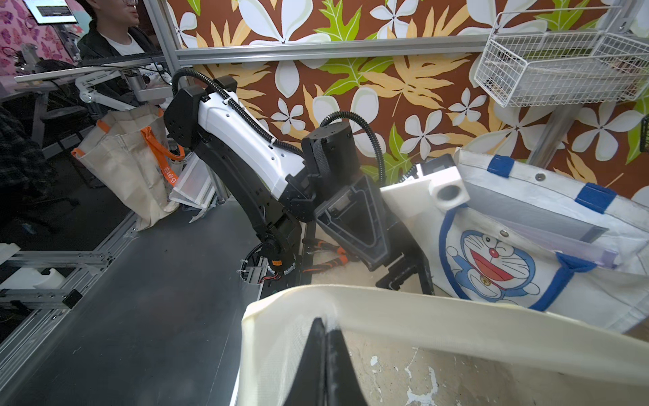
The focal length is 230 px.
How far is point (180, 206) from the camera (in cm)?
75.3
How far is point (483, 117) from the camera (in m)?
0.655
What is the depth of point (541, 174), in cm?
42.8
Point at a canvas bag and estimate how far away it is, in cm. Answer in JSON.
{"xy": [122, 151], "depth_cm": 60.4}
